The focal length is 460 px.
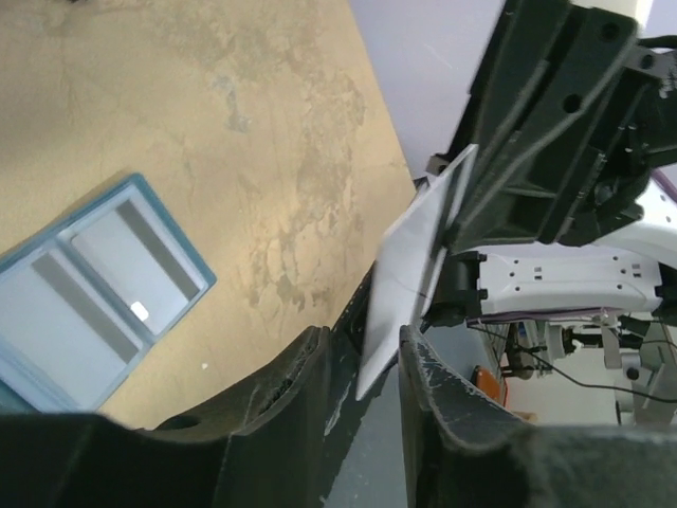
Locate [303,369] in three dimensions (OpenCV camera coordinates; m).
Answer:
(-0.007, 0.026, 0.101)

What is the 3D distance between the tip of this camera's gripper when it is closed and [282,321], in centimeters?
32.9

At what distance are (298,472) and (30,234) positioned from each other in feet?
0.887

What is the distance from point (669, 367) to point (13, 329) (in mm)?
927

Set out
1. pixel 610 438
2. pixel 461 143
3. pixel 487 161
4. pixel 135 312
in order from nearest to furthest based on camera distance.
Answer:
pixel 610 438
pixel 487 161
pixel 461 143
pixel 135 312

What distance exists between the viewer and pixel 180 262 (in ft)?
1.170

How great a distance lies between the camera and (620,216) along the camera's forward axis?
1.025ft

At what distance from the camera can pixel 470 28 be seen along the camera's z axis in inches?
25.70

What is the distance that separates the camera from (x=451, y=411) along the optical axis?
0.076 m

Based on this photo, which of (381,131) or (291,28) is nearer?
(291,28)

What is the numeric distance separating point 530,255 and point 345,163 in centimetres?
26.7

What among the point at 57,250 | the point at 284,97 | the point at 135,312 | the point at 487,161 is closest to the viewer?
the point at 487,161

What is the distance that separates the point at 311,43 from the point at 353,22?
150mm

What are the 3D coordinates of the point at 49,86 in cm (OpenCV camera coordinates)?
(-18.4, -10.7, 31.1)

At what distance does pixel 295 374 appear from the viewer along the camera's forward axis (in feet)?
0.324

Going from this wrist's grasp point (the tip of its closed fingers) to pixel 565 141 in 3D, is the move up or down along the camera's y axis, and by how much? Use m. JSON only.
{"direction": "up", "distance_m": 0.077}

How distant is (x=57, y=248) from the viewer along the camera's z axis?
29.1cm

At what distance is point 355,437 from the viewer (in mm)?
531

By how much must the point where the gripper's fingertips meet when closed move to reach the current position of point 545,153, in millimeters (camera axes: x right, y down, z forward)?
(87, -72, 52)

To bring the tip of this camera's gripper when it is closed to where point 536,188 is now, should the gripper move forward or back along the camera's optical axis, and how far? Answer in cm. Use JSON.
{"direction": "forward", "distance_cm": 5.4}

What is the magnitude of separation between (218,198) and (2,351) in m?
0.200

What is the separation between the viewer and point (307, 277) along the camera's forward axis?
1.678 feet

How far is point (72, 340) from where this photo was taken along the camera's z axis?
289 mm

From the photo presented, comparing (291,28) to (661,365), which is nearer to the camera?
(291,28)

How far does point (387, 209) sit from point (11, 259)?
0.505m

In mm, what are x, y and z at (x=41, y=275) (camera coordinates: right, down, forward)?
(-171, 13, 281)

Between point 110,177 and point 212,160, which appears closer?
point 110,177
